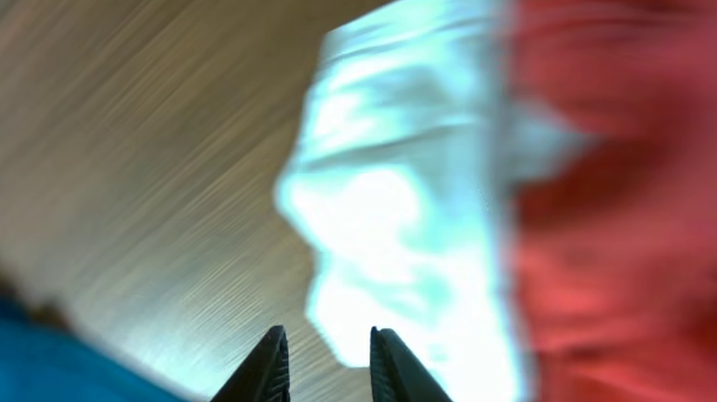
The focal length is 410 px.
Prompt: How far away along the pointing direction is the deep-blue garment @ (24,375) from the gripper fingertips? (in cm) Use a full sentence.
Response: Measured along the approach axis, the fingertips are short of the deep-blue garment @ (24,375) by 15.0 cm.

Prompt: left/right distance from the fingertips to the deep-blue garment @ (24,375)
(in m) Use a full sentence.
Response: The lateral move that lines the hand up with the deep-blue garment @ (24,375) is 0.242 m to the left.

